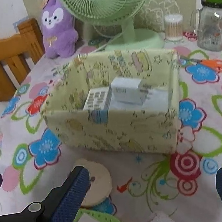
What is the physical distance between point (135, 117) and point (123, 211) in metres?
0.13

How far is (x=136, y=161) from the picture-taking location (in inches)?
11.08

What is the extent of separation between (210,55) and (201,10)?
123 mm

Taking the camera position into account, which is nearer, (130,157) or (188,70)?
(130,157)

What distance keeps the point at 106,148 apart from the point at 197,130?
0.15 metres

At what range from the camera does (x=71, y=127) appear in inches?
10.60

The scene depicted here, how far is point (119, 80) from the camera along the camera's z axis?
0.34m

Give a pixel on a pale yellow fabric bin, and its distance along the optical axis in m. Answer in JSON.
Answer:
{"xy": [117, 128], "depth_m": 0.242}

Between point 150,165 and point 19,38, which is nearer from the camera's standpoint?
point 150,165

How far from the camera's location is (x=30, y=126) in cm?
40.5

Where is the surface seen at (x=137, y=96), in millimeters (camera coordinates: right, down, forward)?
(48, -26, 332)

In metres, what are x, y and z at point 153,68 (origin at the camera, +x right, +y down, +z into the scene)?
(0.076, -0.078, 0.330)

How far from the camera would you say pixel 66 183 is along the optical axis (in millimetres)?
96

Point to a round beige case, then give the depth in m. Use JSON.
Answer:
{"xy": [99, 184], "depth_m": 0.262}

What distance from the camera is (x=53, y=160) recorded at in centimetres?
32.5

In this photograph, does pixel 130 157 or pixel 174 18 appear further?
pixel 174 18

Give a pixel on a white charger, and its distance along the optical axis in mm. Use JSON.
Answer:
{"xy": [127, 90], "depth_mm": 332}

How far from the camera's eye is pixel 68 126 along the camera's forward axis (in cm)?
27.0

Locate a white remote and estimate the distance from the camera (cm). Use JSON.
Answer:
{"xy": [96, 99], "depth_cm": 36.1}

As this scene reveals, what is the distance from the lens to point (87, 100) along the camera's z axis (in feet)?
1.21

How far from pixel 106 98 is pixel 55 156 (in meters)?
0.14
